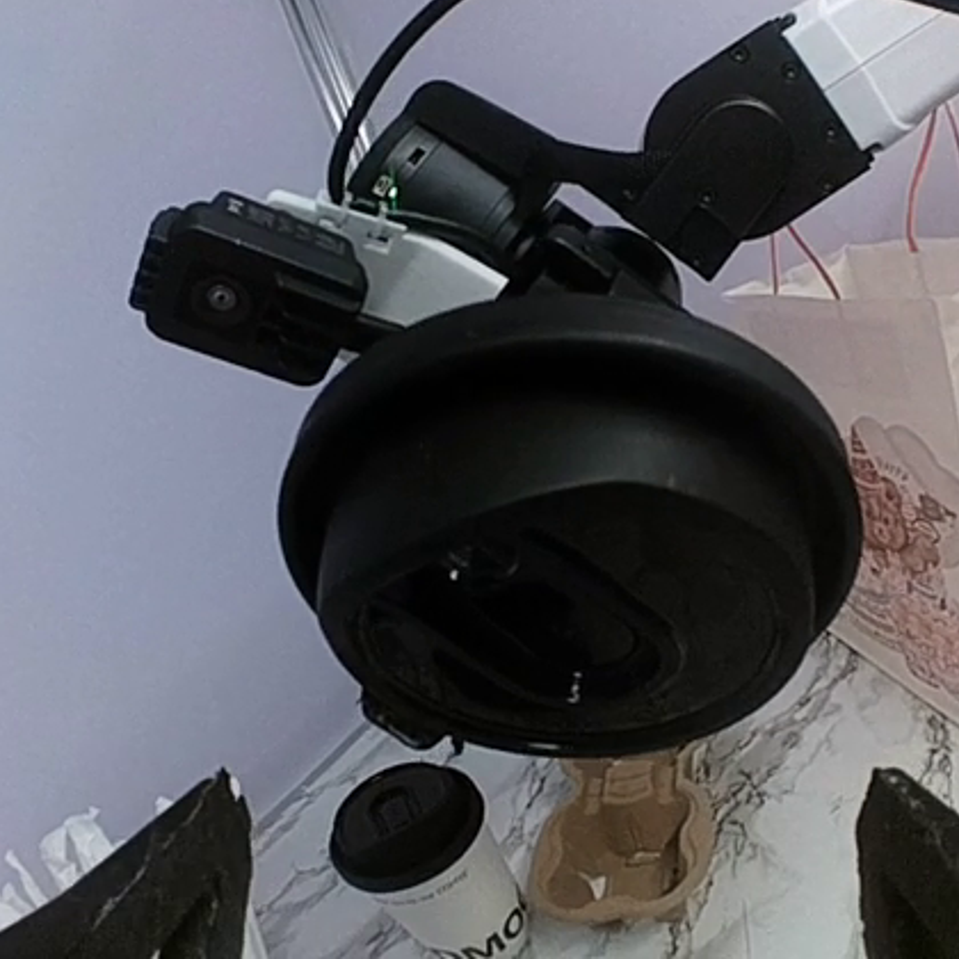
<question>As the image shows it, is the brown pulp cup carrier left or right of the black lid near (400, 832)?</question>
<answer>right</answer>
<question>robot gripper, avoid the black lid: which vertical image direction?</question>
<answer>up</answer>
